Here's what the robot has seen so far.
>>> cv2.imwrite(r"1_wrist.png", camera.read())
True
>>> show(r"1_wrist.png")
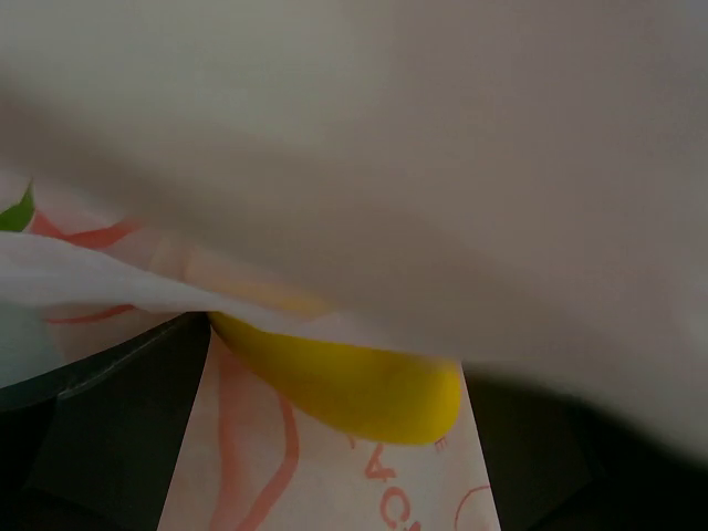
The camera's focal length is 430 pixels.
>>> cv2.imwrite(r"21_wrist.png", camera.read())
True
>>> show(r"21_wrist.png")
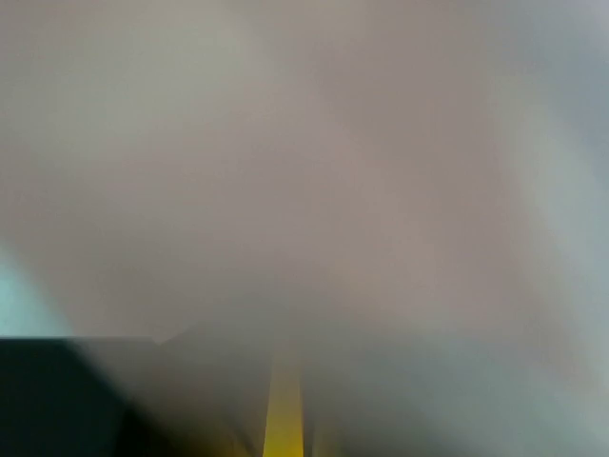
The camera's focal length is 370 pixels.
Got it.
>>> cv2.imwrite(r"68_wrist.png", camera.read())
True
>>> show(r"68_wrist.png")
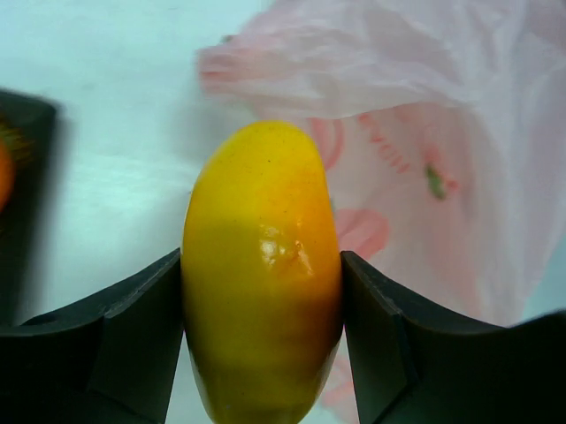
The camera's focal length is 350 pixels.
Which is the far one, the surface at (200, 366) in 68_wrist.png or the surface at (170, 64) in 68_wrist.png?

the surface at (170, 64) in 68_wrist.png

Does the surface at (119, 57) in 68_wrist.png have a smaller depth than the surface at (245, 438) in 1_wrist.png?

no

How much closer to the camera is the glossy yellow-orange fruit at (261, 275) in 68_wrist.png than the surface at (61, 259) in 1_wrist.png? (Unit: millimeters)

73 millimetres

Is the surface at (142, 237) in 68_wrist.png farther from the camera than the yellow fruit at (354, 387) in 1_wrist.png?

yes

